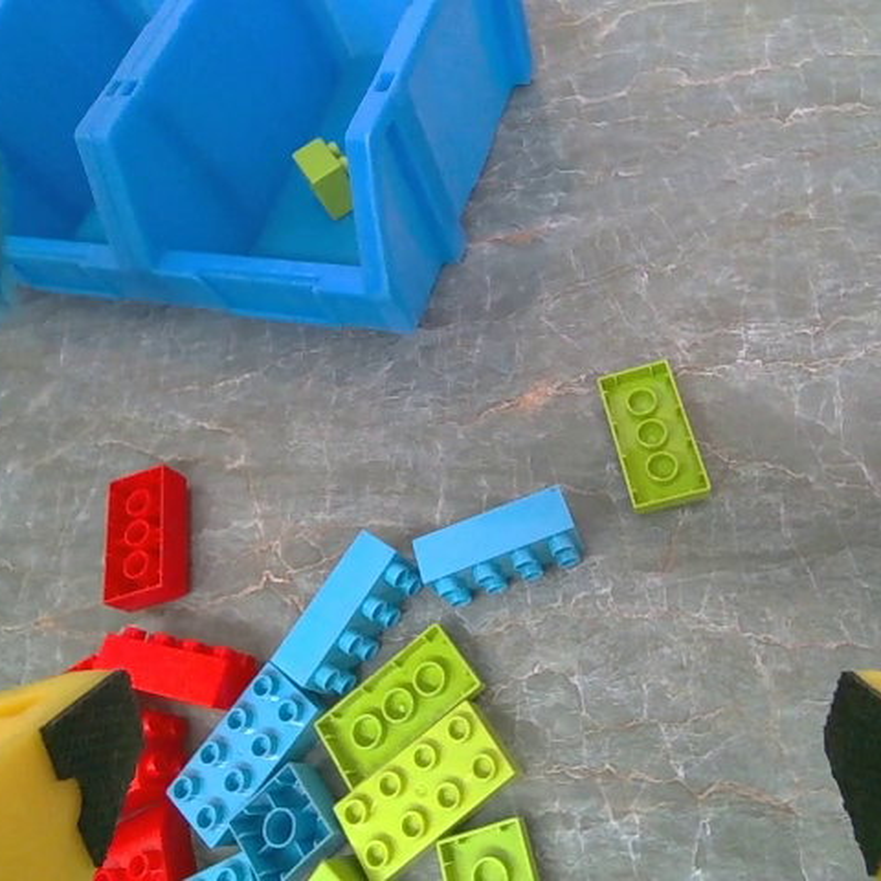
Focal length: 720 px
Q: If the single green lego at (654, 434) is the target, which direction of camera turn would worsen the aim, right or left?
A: left
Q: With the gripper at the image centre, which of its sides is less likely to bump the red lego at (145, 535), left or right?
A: right
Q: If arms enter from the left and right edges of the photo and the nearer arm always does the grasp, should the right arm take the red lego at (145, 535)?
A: no
